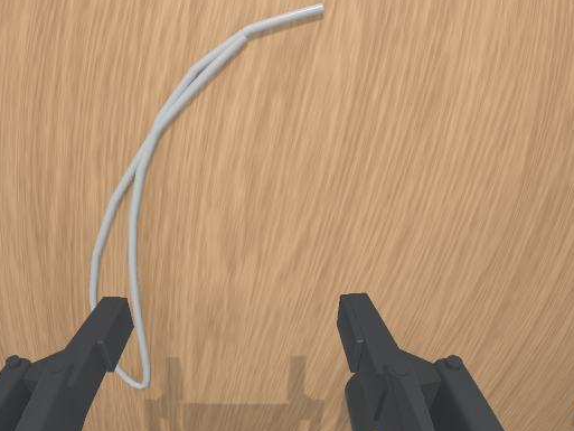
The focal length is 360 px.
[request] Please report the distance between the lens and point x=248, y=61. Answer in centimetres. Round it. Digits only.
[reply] 18
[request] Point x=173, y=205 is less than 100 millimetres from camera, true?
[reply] No
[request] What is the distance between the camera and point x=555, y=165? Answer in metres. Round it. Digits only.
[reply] 0.20
